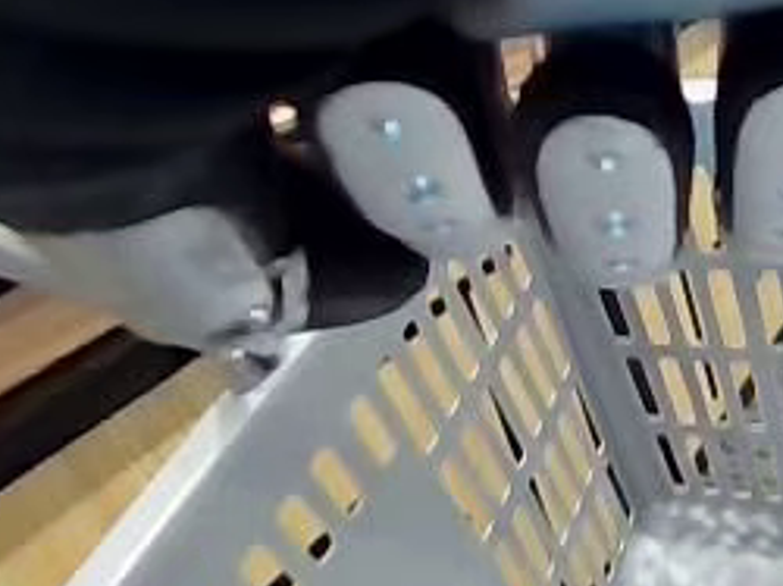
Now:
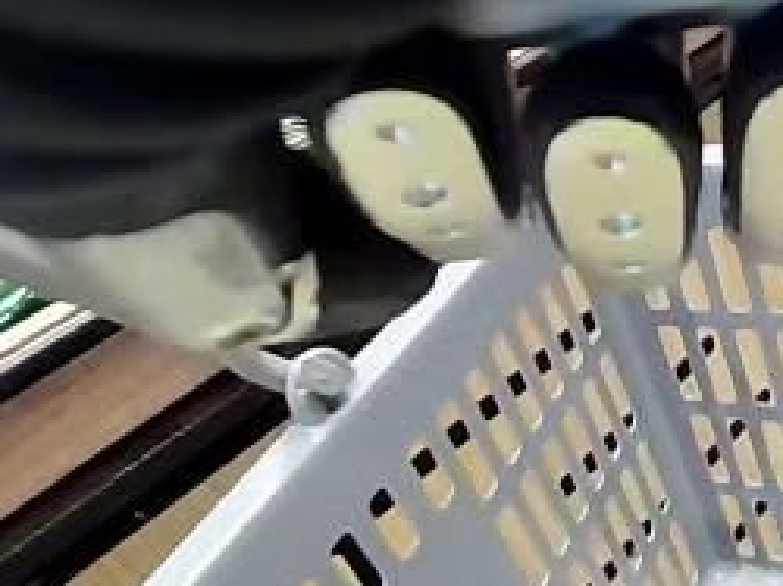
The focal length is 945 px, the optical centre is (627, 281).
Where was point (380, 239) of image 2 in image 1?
on the gripper
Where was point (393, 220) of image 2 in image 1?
on the gripper
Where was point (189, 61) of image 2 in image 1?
on the gripper
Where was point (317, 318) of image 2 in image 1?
on the gripper
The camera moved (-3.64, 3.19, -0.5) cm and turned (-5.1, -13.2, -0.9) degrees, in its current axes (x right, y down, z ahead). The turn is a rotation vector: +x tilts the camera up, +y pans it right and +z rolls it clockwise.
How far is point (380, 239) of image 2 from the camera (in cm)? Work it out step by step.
Same point in image 1: it moves with the camera, so can't triangulate
Depth by eye ~ 10.1 cm
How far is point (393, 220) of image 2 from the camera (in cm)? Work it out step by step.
Same point in image 1: it moves with the camera, so can't triangulate
Depth by eye ~ 8.8 cm
